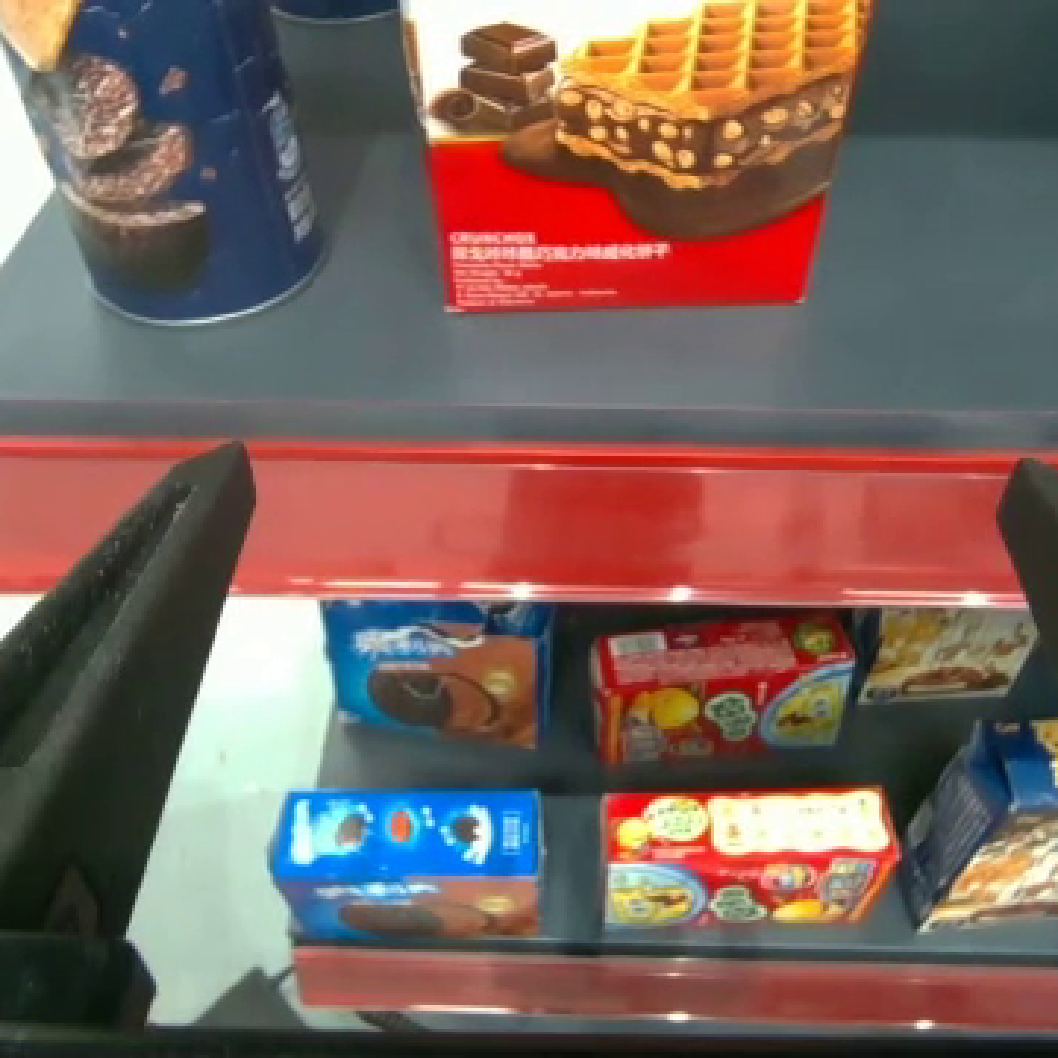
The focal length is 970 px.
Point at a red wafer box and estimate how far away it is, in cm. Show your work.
Position in the image: (730, 856)
Edges: (610, 860), (898, 853)
Size in pixels = sqrt((898 - 610)**2 + (860 - 853)**2) = 288 px
True size ~ 14.7 cm
Distance = focal length * true size / size in pixels = 970 * 14.7 / 288 = 49.5 cm
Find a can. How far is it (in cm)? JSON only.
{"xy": [154, 77], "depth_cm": 20.7}
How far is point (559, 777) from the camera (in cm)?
61.3
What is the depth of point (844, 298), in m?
0.258
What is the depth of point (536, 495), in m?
0.231
